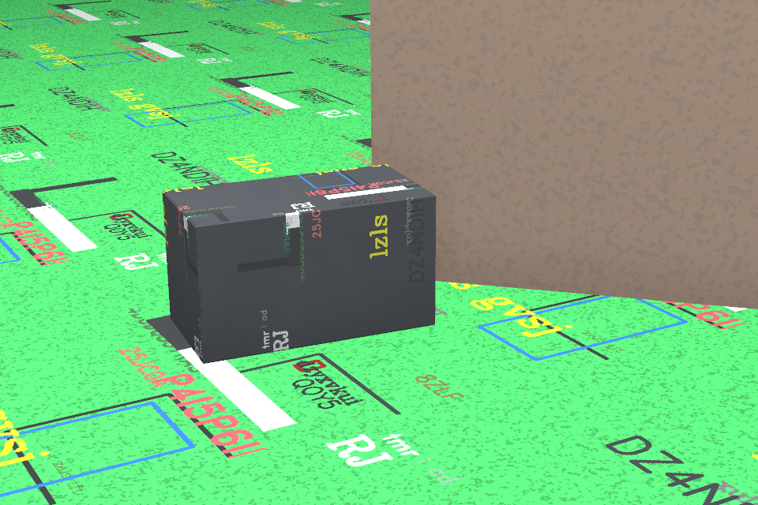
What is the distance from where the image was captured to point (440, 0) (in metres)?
0.704

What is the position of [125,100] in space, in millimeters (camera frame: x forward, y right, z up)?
(1204, -231, 138)

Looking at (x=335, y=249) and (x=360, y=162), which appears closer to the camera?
(x=335, y=249)

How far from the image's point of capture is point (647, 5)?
677 mm

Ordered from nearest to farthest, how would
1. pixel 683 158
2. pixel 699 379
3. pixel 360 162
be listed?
pixel 699 379, pixel 683 158, pixel 360 162

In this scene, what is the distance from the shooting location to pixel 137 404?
608mm

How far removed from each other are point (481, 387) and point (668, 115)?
0.183 meters

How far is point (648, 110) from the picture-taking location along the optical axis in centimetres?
69.4

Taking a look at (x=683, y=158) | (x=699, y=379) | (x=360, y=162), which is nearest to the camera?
(x=699, y=379)

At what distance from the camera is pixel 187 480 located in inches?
21.27

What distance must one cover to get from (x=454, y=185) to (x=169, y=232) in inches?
6.38

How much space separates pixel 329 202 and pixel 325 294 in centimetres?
4.6

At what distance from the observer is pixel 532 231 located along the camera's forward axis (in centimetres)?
73.2

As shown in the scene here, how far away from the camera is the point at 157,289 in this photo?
2.451ft

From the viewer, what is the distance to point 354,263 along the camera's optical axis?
66.5 centimetres

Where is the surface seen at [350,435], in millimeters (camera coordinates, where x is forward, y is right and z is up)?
(578, -13, -80)

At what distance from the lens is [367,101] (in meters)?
1.194

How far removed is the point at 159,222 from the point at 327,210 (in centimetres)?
24.3

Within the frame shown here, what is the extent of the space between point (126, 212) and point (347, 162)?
0.189 metres

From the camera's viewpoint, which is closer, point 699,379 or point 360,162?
point 699,379

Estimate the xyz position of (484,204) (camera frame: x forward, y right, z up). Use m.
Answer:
(0.735, 0.059, 0.027)

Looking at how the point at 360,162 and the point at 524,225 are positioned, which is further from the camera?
the point at 360,162

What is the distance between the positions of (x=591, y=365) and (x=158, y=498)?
0.229 m
